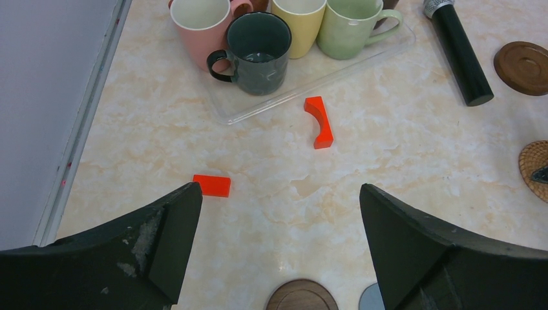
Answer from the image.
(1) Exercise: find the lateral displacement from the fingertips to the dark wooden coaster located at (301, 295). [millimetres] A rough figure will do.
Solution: 28 millimetres to the right.
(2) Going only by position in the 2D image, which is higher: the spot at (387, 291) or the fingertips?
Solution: The fingertips.
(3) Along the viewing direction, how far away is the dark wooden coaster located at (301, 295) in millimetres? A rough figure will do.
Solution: About 337 millimetres.
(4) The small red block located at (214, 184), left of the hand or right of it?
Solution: left
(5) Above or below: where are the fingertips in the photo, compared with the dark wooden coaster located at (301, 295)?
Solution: Above.
